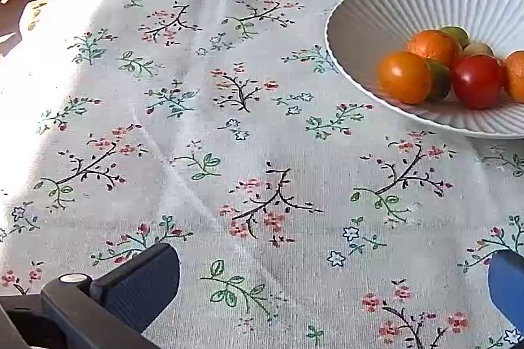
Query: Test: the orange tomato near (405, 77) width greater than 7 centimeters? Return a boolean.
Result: False
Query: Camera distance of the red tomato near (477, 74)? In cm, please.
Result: About 31.1 centimeters
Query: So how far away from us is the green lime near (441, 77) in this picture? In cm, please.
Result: About 31.0 centimeters
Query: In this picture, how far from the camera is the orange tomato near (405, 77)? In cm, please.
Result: About 28.7 centimeters
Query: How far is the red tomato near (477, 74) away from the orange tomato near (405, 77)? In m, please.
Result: About 0.058 meters
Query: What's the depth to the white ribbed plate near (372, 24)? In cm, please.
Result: About 37.4 centimeters
